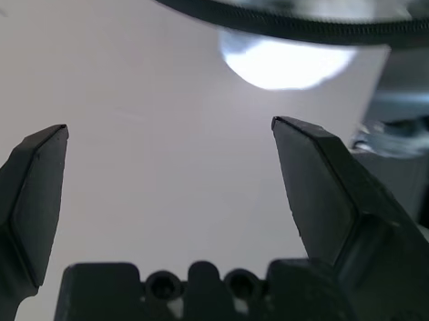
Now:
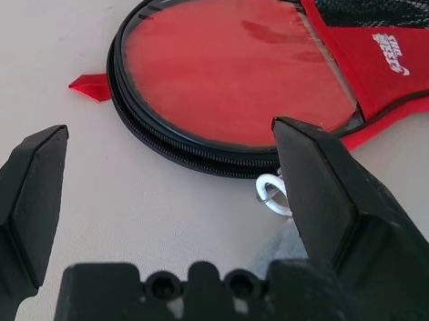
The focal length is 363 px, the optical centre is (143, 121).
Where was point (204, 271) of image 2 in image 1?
on the gripper
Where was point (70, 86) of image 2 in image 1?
out of view
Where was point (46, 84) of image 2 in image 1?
out of view
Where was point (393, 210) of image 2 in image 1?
on the gripper
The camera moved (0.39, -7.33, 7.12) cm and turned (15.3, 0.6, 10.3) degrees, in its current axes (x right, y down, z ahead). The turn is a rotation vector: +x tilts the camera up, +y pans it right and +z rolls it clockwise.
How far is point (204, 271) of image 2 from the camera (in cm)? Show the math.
Match in image 1: it moves with the camera, so can't triangulate
Depth by eye ≈ 6.3 cm
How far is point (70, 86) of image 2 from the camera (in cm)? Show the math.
Match in image 1: out of view, so can't triangulate
Depth by eye ≈ 25.9 cm
